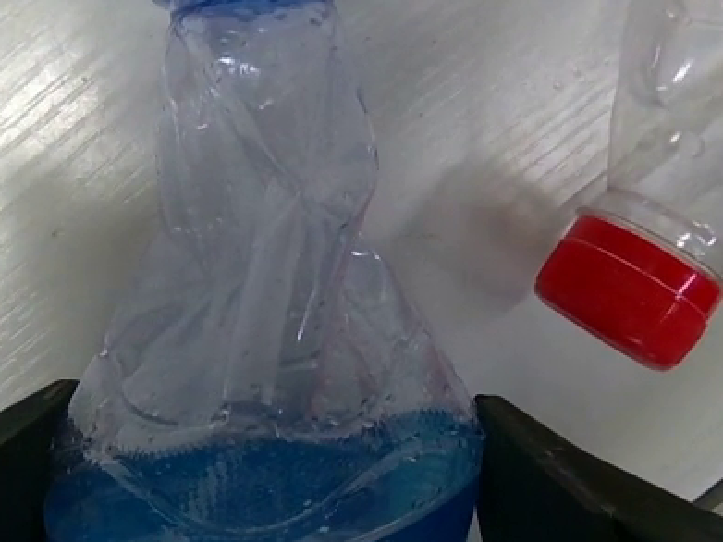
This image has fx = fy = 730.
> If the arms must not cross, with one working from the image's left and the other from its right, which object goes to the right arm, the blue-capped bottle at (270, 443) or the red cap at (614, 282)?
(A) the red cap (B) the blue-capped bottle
A
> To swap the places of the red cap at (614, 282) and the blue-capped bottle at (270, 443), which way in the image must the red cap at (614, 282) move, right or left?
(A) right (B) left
B
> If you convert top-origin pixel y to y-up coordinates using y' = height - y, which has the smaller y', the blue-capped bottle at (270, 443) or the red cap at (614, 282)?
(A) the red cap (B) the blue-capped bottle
B
